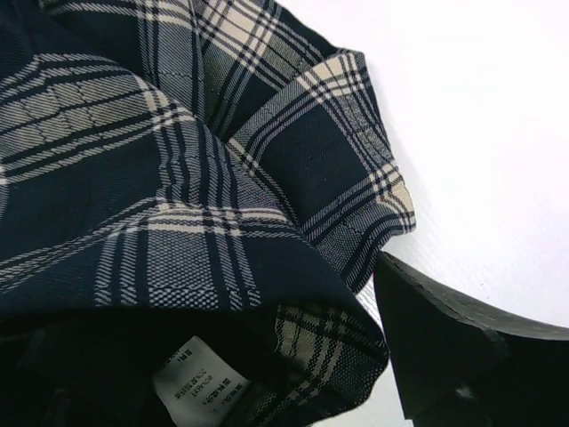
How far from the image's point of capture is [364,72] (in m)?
0.195

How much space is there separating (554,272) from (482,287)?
45 mm

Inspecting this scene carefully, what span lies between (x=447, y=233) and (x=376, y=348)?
0.128 meters

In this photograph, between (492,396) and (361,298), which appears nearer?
(492,396)

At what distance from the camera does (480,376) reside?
0.223ft

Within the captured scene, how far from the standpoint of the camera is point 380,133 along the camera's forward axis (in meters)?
0.188

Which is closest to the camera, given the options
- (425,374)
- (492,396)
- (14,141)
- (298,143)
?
(492,396)

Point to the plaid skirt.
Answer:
(179, 205)

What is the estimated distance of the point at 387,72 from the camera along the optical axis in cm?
21.6

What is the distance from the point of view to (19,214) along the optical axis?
4.89 inches

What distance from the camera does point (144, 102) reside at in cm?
13.9

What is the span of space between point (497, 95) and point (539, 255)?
102 millimetres

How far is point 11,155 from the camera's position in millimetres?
132

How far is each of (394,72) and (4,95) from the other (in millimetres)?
198

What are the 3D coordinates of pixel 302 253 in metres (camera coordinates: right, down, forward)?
(0.005, 0.010, 0.100)

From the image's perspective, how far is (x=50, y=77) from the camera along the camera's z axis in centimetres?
13.3

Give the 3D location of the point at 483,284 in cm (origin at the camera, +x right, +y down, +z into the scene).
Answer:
(12.1, 4.2, 21.5)

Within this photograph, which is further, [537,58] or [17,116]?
[537,58]
